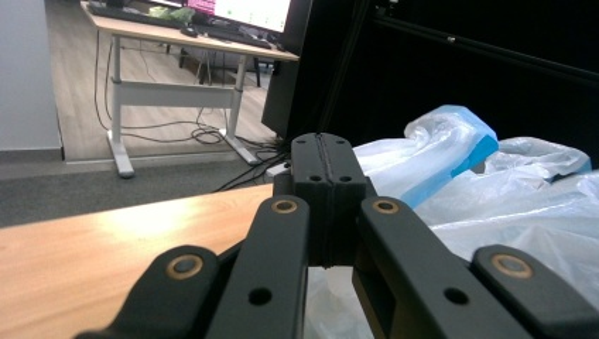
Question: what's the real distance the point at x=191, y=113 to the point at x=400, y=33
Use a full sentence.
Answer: Measured point to point, the point at x=191, y=113 and the point at x=400, y=33 are 1.71 meters apart.

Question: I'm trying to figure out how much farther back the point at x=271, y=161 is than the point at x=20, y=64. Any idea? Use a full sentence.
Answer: The distance from the camera to the point at x=271, y=161 minus the distance to the point at x=20, y=64 comes out to 0.81 meters.

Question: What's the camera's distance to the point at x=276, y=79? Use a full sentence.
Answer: Judging by eye, the point at x=276, y=79 is 2.10 meters from the camera.

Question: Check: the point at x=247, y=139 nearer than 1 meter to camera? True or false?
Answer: False.

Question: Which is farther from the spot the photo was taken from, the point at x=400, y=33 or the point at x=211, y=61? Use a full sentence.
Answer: Comparing the point at x=400, y=33 with the point at x=211, y=61, the object at greater depth is the point at x=211, y=61.

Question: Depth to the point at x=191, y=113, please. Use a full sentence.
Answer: From where the picture was taken, the point at x=191, y=113 is about 2.47 meters away.

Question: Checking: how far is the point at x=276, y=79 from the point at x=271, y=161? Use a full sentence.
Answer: Measured point to point, the point at x=276, y=79 and the point at x=271, y=161 are 0.56 meters apart.

